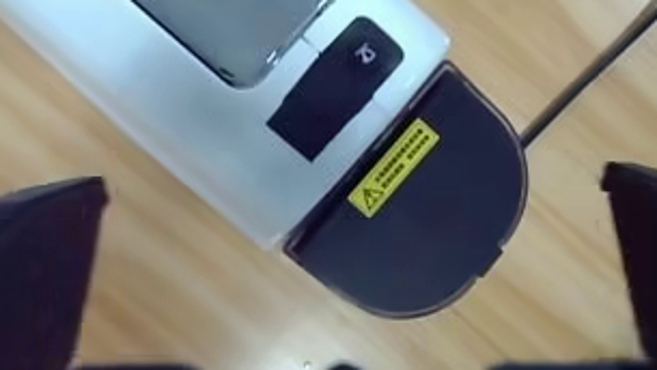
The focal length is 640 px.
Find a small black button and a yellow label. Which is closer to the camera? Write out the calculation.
Small black button: at (362, 54), depth: about 20.3 cm
Yellow label: at (416, 143), depth: about 26.0 cm
Comparison: 20.3 < 26.0
Closer to the camera: small black button
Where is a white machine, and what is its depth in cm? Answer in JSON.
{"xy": [240, 39], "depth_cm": 20.0}
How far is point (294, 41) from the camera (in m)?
0.199
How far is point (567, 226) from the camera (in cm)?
44.7
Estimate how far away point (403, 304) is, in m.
0.258
